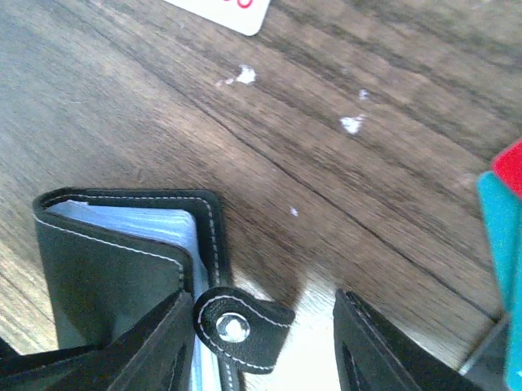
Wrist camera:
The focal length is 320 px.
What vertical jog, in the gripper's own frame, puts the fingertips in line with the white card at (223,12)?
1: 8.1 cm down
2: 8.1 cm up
2: 8.1 cm up
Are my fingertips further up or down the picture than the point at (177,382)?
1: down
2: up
2: up
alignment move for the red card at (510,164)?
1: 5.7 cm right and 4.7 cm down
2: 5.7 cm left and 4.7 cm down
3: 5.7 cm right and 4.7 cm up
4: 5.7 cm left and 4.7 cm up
3: 5.7 cm right and 4.7 cm up
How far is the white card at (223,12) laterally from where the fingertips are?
1.2 cm left
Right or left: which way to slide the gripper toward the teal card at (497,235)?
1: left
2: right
2: right
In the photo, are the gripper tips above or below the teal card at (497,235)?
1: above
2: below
2: below
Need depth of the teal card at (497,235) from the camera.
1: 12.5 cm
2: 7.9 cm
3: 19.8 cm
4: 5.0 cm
2: 7.9 cm
